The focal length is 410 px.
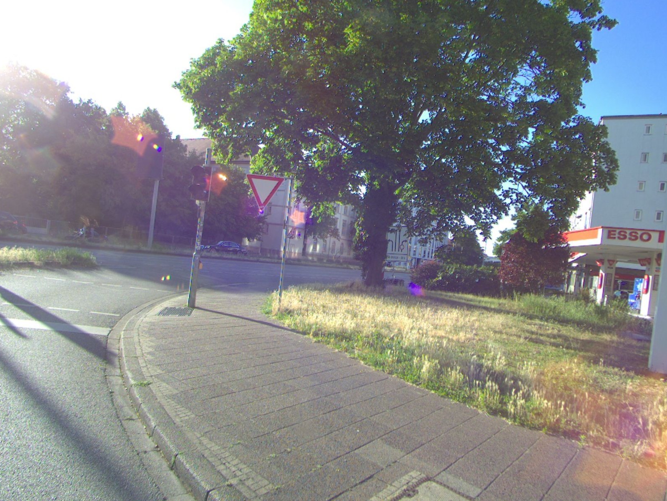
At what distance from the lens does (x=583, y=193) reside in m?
12.2

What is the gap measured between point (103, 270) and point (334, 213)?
8.79 metres

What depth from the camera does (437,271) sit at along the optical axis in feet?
72.1

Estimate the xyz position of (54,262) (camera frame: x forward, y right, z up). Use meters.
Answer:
(14.03, -9.44, -0.41)

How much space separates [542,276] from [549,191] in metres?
5.75

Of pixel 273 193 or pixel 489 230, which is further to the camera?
pixel 489 230

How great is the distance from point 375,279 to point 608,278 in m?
19.6

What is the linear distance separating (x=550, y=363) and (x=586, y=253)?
89.9 feet

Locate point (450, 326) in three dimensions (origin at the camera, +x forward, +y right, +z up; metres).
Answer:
(8.72, 2.50, -1.56)

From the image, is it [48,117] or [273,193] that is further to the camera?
[48,117]

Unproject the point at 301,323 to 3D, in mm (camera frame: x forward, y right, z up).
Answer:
(7617, -595, -1306)

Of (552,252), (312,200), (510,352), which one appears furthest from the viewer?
(552,252)

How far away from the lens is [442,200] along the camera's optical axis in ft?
35.4

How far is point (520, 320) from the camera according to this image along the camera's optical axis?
11.5m

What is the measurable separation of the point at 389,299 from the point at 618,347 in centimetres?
615

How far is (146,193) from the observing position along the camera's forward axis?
41.0 metres

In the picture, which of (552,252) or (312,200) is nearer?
(312,200)

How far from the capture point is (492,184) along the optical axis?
1131cm

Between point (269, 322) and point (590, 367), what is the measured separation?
5.47 m

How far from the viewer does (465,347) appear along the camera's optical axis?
262 inches

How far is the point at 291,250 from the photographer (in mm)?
63846

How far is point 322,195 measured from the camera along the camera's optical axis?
35.1 ft

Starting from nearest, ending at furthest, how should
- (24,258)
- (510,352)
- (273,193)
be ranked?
1. (510,352)
2. (273,193)
3. (24,258)
